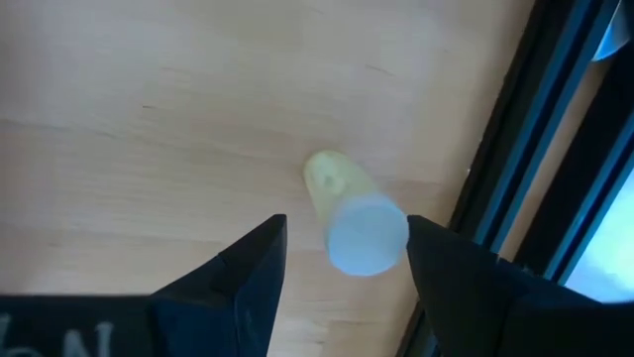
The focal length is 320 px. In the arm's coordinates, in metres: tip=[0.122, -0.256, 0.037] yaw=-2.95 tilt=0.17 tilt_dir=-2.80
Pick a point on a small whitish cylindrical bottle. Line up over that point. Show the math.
Small whitish cylindrical bottle: at (362, 217)
Going straight down, the gripper lands at: (347, 227)
Error right in the image ≈ 0.000 m
Error up in the image ≈ 0.010 m
Image right, in the arm's axes = (cos(yaw), sin(yaw)) = (cos(-2.95), sin(-2.95)) = (-0.982, -0.190)
Image up, in the arm's axes = (-sin(yaw), cos(yaw)) = (0.190, -0.982)
Move = error right · image right + error up · image up = 0.000 · (-0.982, -0.190) + 0.010 · (0.190, -0.982) = (0.002, -0.010) m
Goal = tip + move = (0.122, -0.256) + (0.002, -0.010) = (0.124, -0.266) m
Distance to move = √(0.002² + (-0.010)²) = 0.010 m
Lined up to begin with (within 0.02 m)? 0.010 < 0.02, so yes
